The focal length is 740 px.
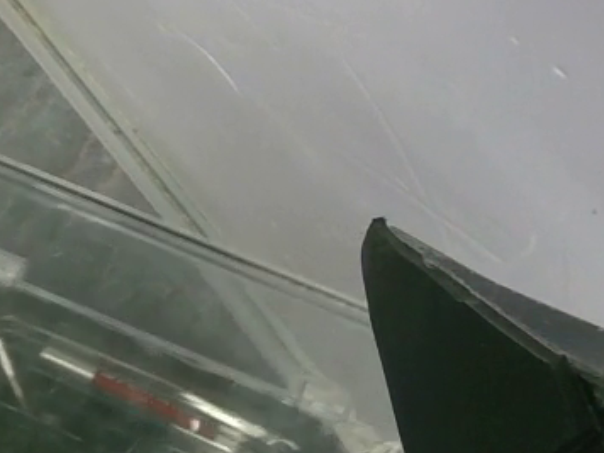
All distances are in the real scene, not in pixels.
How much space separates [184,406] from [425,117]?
0.299 metres

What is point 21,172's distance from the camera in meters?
0.272

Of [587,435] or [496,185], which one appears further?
[496,185]

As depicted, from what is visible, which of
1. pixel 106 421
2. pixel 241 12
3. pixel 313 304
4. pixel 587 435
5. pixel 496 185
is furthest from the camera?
pixel 106 421

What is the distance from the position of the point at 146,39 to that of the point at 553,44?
354mm

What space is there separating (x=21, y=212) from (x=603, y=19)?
0.757 ft

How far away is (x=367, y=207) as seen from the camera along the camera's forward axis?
469 millimetres

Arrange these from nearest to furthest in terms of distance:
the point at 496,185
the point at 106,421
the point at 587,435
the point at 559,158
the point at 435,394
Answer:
the point at 587,435 → the point at 435,394 → the point at 559,158 → the point at 496,185 → the point at 106,421

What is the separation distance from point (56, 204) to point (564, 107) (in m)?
0.208

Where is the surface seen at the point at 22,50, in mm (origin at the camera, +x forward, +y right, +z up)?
(659, -266, 168)

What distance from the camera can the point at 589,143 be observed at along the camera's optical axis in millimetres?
320

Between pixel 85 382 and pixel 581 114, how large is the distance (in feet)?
1.297

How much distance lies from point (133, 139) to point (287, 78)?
248mm

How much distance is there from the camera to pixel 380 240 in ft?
0.471

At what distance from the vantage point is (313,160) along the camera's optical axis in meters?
0.485

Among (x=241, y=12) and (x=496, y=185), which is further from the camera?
(x=241, y=12)

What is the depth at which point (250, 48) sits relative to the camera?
464 mm

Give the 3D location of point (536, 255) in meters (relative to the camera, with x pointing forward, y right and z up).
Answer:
(0.383, 0.110, -0.013)

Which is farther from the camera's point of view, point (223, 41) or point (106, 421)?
point (106, 421)

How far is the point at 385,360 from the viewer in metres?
0.142

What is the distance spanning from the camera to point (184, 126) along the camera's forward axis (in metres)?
0.601

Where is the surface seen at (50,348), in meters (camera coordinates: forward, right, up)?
(0.548, -0.193, -0.095)

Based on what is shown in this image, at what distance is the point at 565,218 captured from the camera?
35.4 centimetres
